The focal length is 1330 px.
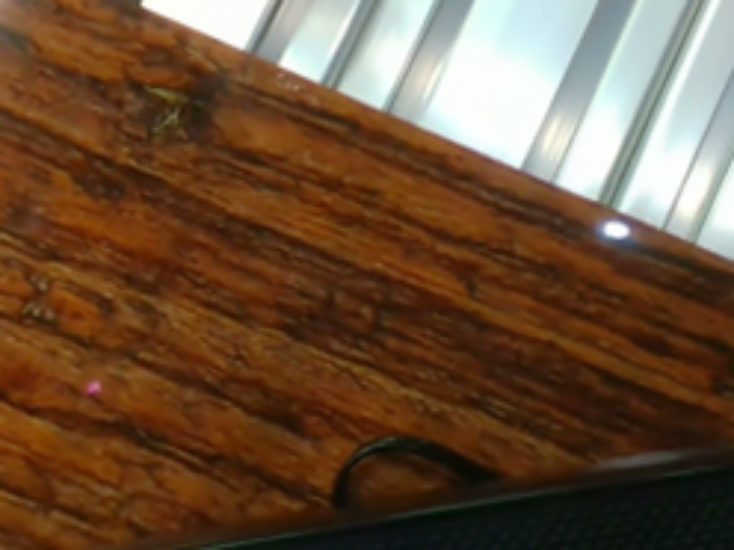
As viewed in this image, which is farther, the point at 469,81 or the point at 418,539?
the point at 469,81

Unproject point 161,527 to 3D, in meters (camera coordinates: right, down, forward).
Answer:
(-0.051, 0.062, 0.331)

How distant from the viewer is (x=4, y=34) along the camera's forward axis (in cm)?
35.2

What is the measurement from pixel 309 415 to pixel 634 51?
12.9 centimetres

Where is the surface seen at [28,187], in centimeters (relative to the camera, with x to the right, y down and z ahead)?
(-8.7, -2.2, 34.5)

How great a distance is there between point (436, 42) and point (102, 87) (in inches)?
3.48

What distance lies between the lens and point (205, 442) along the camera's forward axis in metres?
0.334

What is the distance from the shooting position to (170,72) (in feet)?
1.149

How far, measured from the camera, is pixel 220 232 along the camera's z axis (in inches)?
13.51

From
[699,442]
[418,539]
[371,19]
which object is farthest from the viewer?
[371,19]

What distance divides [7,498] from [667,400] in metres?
0.166

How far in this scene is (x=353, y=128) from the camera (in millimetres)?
347

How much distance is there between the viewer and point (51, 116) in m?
0.348

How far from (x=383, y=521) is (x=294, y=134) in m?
0.118

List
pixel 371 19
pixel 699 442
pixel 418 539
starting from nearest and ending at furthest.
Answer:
pixel 418 539
pixel 699 442
pixel 371 19

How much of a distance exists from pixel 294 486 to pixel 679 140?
0.134m

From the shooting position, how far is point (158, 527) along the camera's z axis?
331 millimetres

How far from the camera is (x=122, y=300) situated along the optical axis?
1.116 ft

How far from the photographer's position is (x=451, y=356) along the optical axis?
337 millimetres

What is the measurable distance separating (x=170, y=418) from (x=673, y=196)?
0.141 meters

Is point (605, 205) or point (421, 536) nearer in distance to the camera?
point (421, 536)

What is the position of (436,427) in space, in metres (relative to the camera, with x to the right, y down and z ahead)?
(0.017, 0.038, 0.334)

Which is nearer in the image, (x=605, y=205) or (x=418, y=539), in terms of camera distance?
(x=418, y=539)
